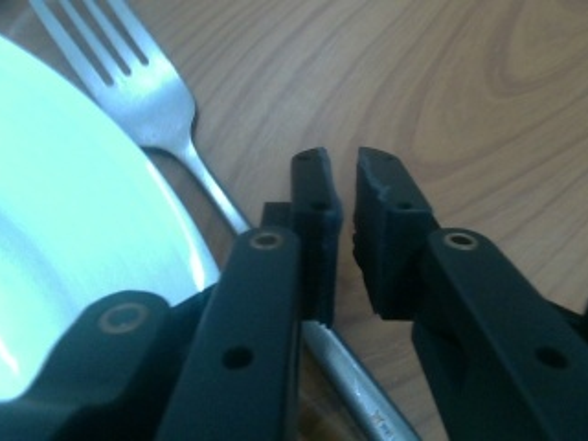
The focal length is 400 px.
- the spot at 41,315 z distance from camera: 10.2 centimeters
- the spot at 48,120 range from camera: 8.7 centimeters
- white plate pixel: 26,239
